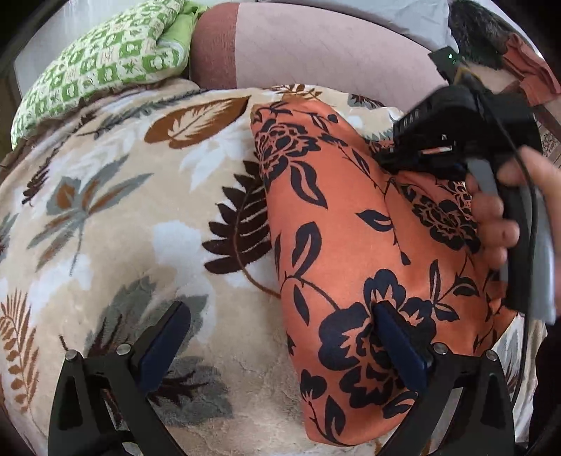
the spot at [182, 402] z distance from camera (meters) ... 0.100
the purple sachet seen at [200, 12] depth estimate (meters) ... no purple sachet visible
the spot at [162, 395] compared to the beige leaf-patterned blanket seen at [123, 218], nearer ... spot at [162, 395]
